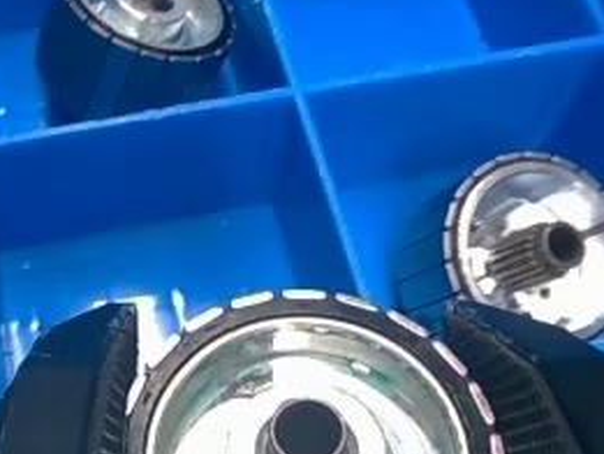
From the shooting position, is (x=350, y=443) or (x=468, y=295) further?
(x=468, y=295)

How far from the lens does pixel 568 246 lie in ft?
0.495

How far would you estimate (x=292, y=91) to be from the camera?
144 mm

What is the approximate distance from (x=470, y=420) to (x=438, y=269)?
62 mm

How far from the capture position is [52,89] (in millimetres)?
162

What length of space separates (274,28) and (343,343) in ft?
0.237

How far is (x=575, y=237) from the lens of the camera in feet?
0.493

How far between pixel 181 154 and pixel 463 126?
0.170ft

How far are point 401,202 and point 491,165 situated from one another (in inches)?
0.94

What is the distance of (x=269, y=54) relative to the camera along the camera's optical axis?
0.492 feet

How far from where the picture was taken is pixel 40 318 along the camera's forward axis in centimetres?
15.0

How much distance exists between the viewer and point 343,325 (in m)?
0.091

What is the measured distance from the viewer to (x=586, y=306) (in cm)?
14.9

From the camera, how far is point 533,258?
148 millimetres

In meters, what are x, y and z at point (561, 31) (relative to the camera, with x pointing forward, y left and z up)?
(0.174, -0.046, 0.035)

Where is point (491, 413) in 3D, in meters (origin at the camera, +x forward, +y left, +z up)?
(0.092, -0.018, -0.018)

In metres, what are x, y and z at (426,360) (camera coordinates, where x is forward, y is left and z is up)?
(0.090, -0.012, -0.013)

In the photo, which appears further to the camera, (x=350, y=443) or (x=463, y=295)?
(x=463, y=295)
